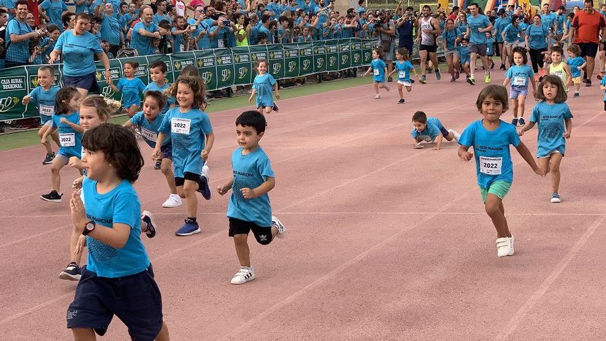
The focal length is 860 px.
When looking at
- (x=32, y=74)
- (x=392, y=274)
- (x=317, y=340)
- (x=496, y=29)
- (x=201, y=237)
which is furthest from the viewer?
(x=496, y=29)

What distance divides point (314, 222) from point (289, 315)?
3.09 metres

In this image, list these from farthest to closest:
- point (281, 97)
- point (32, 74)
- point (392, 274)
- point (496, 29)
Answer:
point (496, 29) > point (281, 97) > point (32, 74) > point (392, 274)

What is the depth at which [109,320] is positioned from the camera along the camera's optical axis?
16.0 ft

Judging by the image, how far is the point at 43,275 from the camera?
781 centimetres

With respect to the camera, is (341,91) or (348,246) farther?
(341,91)

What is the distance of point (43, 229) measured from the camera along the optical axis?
9664mm

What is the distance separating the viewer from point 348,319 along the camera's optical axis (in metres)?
6.29

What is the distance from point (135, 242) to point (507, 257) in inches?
161

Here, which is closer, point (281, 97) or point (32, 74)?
point (32, 74)

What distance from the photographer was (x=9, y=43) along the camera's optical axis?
17641mm

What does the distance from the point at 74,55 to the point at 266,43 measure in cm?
1235

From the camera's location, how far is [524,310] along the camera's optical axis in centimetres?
634

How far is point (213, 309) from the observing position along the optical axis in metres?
6.65

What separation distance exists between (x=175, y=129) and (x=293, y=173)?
355cm

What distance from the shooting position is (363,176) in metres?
12.1

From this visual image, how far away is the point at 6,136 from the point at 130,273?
13475 millimetres

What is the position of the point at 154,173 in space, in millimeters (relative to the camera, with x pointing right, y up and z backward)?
(-2231, -41, -12945)

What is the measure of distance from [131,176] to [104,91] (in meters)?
15.1

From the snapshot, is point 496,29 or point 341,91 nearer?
point 341,91

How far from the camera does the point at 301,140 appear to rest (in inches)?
625

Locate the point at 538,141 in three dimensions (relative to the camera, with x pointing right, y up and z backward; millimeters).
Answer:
(2773, 341, -10156)

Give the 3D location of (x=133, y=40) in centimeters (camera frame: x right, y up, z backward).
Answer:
(-420, 322, -2142)
